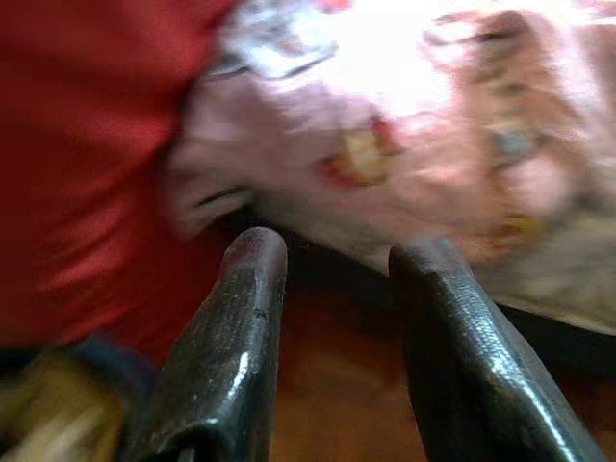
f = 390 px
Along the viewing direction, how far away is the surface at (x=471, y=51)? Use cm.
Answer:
About 52.7 centimetres.
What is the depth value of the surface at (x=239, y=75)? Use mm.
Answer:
Its depth is about 526 millimetres.
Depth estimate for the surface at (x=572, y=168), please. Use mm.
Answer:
The depth is 460 millimetres.
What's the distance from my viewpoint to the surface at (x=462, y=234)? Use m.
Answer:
Its depth is about 0.483 metres.
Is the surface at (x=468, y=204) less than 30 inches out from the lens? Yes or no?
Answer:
yes
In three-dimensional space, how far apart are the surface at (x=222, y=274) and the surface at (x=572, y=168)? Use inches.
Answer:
Approximately 20.2 inches.
